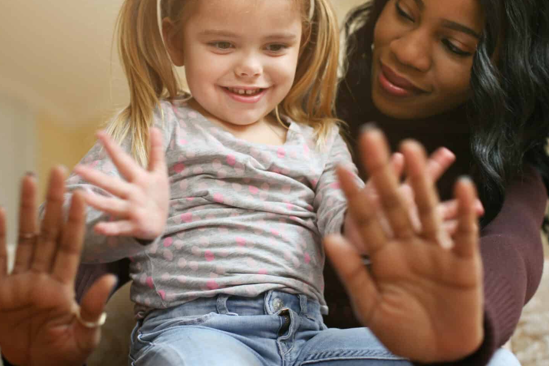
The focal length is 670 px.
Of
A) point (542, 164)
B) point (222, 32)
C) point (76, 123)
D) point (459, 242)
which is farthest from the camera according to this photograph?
point (542, 164)

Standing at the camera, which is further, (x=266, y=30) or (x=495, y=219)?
(x=495, y=219)

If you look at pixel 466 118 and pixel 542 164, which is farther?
pixel 542 164

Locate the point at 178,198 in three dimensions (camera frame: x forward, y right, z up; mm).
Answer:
(646, -92, -14)

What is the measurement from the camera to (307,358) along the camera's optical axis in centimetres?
63

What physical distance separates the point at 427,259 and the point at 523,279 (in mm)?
229

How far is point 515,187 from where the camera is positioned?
79 centimetres

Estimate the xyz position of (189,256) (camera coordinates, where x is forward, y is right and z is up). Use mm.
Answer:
(632, -79, -68)

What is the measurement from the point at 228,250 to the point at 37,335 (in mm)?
194

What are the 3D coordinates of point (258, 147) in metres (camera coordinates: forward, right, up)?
(0.66, -0.02, 0.03)

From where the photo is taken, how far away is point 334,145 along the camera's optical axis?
0.72m

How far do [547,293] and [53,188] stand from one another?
0.93 meters

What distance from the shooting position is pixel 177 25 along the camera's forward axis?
583 mm

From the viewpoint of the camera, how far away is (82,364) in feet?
1.81

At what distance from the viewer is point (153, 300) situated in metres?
0.64

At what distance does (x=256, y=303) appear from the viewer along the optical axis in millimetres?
630

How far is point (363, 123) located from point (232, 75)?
0.27 metres

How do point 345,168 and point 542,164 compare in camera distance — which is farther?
point 542,164

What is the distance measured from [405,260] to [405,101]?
1.17 ft

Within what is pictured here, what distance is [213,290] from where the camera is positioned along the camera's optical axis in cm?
62

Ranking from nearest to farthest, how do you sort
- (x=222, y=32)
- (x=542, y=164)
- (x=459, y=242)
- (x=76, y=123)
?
(x=459, y=242)
(x=222, y=32)
(x=76, y=123)
(x=542, y=164)

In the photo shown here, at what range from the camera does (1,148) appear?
3228 mm

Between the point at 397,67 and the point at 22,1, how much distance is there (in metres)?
0.47
